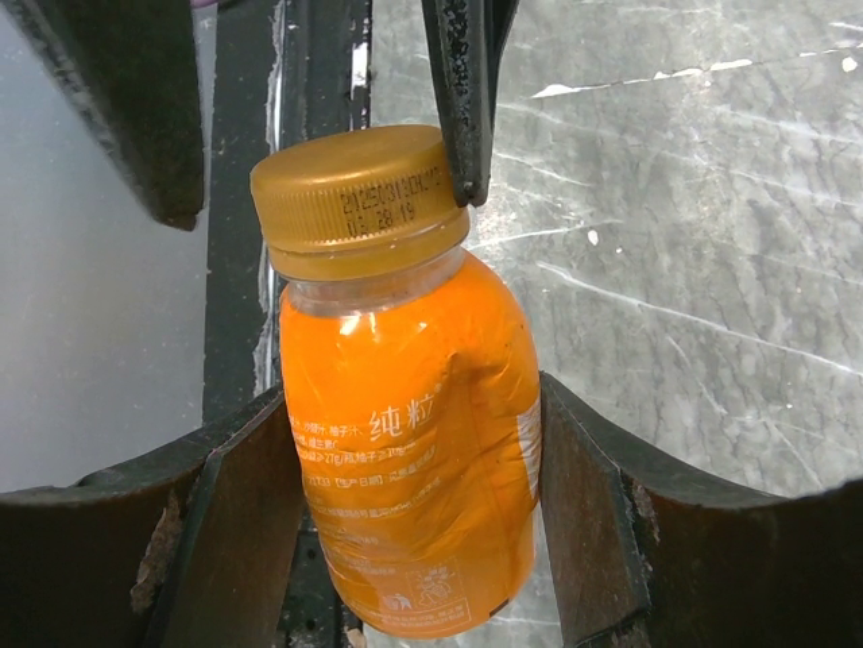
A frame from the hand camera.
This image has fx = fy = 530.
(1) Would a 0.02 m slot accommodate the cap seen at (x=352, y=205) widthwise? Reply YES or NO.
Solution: NO
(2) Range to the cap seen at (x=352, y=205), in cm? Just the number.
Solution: 8.5
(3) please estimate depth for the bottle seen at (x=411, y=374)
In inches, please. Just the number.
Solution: 3.7
